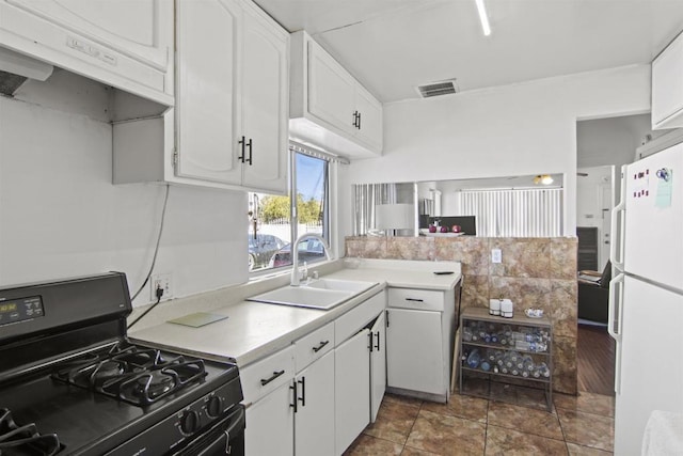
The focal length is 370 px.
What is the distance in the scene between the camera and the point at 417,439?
7.32ft

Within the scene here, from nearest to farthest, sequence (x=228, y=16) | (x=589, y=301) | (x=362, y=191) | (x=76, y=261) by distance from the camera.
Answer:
(x=76, y=261)
(x=228, y=16)
(x=362, y=191)
(x=589, y=301)

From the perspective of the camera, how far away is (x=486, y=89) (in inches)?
120

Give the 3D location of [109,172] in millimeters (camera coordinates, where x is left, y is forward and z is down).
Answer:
(919, 1482, -220)

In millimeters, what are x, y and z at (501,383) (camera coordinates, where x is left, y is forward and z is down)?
(-1249, 2932, 1220)

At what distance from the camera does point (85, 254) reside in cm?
139

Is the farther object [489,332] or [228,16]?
[489,332]

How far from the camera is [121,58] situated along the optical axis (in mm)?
1165

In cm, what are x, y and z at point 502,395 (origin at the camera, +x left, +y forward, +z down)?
(-118, 275, 123)

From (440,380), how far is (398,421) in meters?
0.40

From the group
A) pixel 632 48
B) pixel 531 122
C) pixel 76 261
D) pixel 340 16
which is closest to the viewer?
pixel 76 261

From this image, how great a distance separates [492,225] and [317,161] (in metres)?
1.54

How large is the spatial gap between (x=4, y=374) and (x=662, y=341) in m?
2.26

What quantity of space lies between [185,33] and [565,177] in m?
2.71

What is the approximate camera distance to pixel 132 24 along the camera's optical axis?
121 cm

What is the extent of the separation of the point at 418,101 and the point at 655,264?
7.27ft

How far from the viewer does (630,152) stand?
4348 millimetres

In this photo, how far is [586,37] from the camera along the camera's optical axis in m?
2.26

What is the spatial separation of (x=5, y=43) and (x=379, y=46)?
192 cm

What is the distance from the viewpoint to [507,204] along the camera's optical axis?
298cm

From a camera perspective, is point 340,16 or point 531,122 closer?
point 340,16

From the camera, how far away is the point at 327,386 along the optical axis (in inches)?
70.1
